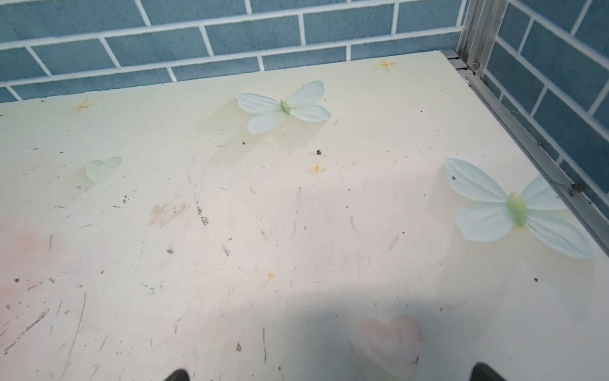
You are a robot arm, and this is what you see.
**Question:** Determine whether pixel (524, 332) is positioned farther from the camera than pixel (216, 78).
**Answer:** no

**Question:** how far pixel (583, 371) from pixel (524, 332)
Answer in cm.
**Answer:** 3cm

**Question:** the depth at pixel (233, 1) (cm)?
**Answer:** 37cm

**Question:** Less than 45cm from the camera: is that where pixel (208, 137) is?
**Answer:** yes

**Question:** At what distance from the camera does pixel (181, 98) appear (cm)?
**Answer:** 37cm

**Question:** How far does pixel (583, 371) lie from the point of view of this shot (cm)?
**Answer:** 13cm

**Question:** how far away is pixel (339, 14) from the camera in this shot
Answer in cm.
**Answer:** 38cm

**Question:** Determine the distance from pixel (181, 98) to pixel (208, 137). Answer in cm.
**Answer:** 10cm

